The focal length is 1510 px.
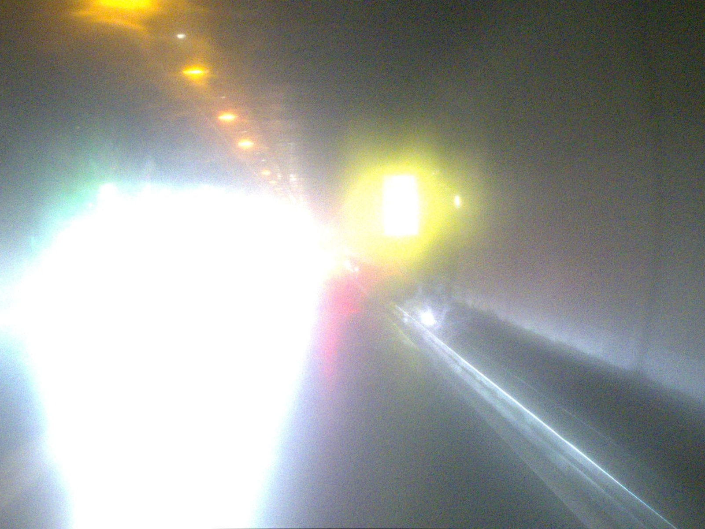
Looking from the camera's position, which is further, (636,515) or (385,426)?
(385,426)

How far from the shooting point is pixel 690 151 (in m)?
13.6

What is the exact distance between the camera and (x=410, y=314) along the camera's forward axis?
7425cm

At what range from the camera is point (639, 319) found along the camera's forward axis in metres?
15.3

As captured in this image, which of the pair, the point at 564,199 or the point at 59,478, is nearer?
the point at 59,478

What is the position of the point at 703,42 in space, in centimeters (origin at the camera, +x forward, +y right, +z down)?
(1243, 288, -181)

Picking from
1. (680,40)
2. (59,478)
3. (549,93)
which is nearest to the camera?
(59,478)

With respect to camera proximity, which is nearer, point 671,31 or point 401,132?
point 671,31

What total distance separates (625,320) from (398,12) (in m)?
58.9

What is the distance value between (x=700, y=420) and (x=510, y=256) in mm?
62624

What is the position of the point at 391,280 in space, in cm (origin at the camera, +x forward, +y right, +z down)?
(7434, 194, 79)

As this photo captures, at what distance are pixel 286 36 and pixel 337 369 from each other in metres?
16.3

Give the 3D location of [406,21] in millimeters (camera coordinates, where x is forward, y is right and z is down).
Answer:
(73402, 2615, -11734)

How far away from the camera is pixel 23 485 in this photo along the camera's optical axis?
9.36m

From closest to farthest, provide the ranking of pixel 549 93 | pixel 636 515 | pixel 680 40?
1. pixel 636 515
2. pixel 680 40
3. pixel 549 93

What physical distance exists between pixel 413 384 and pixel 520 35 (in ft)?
57.8

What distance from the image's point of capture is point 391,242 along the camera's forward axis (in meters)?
74.3

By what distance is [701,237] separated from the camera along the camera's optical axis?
42.8 ft

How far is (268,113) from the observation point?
7378 centimetres

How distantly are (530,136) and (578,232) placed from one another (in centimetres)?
520

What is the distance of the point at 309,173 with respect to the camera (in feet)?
244

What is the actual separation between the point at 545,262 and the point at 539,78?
8871 mm

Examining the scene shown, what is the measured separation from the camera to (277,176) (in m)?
74.1
